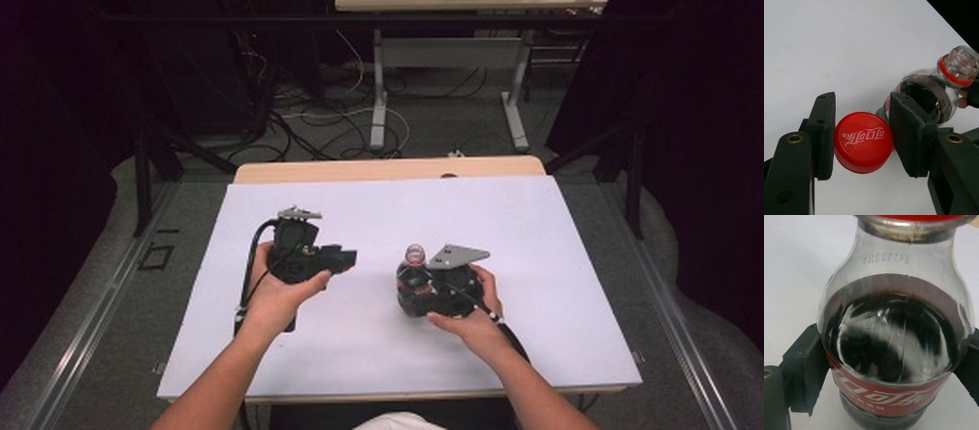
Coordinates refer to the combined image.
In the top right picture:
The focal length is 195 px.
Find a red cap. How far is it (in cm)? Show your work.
Location: (862, 142)
Edges: (864, 112), (864, 173)
Size in pixels = 173 - 112 = 61 px
True size ~ 3.2 cm
Distance from the camera = focal length * true size / size in pixels = 195 * 3.2 / 61 = 10.2 cm
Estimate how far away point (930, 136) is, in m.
0.08
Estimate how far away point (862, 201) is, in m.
0.25
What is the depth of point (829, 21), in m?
0.37
